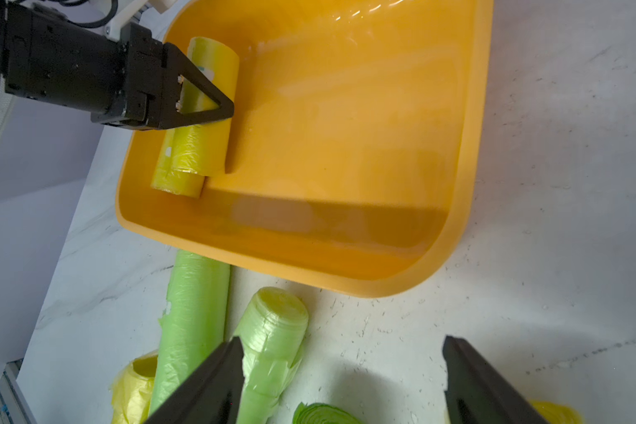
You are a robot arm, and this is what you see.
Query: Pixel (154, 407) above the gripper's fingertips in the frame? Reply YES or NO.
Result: NO
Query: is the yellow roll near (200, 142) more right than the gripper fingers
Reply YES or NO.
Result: NO
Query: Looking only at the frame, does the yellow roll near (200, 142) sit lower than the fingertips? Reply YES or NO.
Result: NO
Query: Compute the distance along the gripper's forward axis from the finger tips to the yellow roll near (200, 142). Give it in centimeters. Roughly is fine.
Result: 22 centimeters
